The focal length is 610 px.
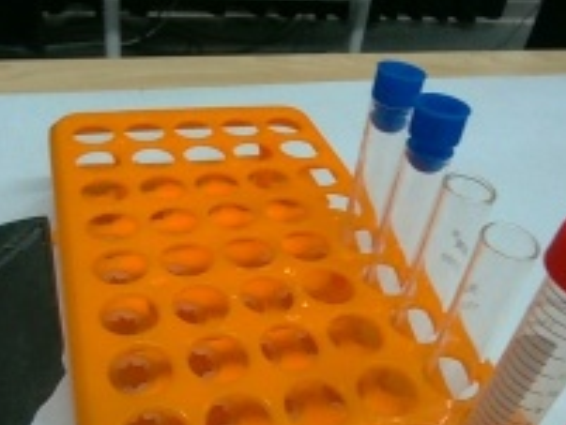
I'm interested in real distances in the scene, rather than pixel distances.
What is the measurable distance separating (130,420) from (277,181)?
13.3cm

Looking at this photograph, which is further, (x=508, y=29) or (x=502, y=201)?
(x=508, y=29)

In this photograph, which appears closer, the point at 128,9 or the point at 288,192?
the point at 288,192

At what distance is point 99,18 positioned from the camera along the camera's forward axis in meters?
2.095

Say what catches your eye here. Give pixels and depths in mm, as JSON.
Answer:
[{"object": "red-capped tube", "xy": [556, 336], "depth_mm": 140}]

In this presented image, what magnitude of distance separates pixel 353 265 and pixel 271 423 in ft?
0.243

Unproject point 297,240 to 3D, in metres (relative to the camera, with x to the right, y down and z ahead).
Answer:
(0.005, 0.011, 0.232)

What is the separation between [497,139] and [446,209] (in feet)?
0.927

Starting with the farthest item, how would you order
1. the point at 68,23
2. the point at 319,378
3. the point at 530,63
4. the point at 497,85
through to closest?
the point at 68,23 > the point at 530,63 > the point at 497,85 > the point at 319,378

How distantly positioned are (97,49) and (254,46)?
52.2 centimetres

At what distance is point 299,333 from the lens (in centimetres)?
19.5

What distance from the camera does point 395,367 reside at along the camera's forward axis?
0.187 metres

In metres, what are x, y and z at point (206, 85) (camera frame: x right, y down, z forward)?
(-0.058, -0.097, 0.473)

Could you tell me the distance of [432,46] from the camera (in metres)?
2.355

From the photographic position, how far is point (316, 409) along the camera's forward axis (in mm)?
175

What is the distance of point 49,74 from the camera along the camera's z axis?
45.6cm

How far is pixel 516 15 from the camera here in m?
2.735

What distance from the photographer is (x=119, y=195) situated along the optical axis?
24.8cm
